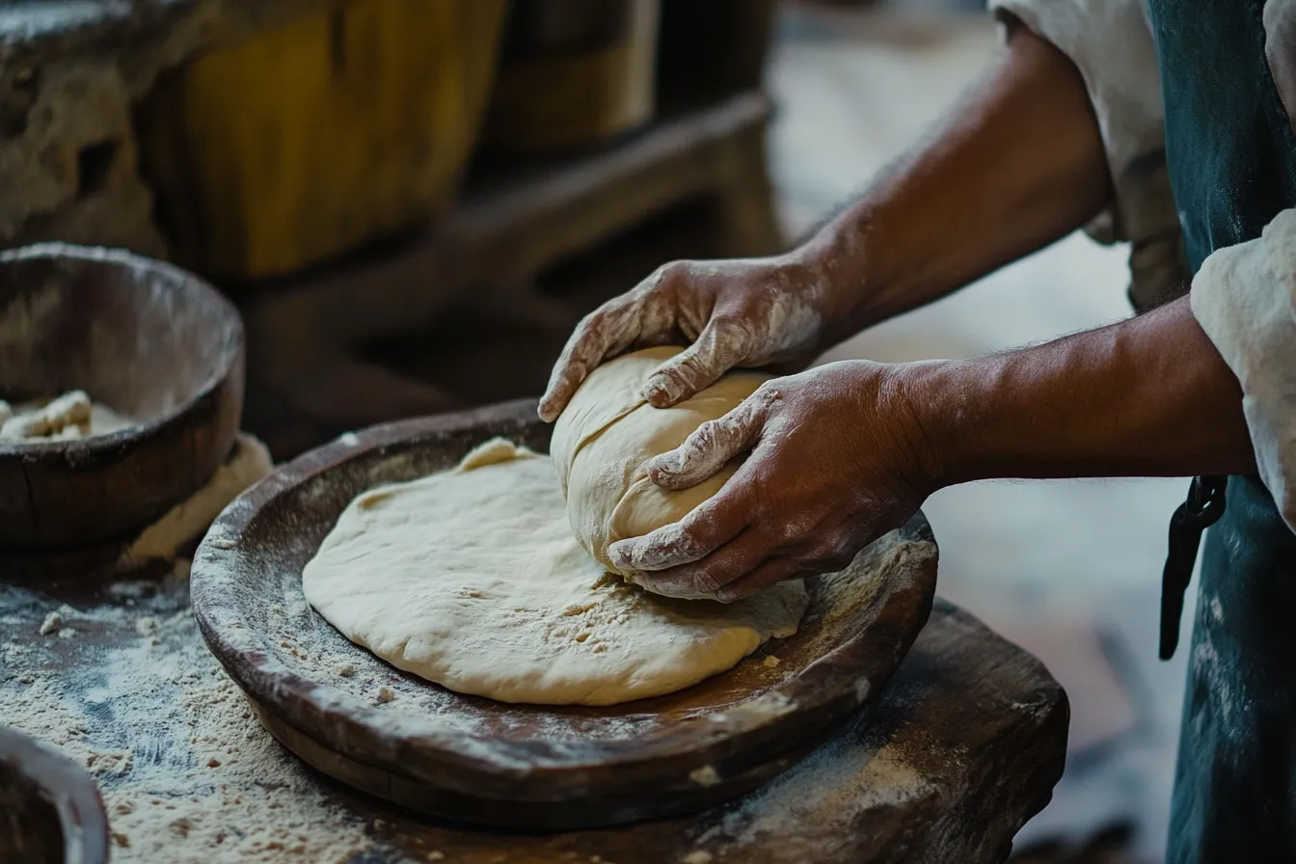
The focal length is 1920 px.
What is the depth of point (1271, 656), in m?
1.099
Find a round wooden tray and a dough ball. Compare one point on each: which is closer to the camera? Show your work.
Round wooden tray: at (524, 739), depth ≈ 95.5 cm
Dough ball: at (628, 444), depth ≈ 107.0 cm
Compare the depths: 95.5 < 107.0
Closer to the camera: round wooden tray
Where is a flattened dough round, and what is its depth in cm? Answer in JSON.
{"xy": [516, 595], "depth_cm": 107.4}
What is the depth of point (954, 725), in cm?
104.6
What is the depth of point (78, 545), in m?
1.179
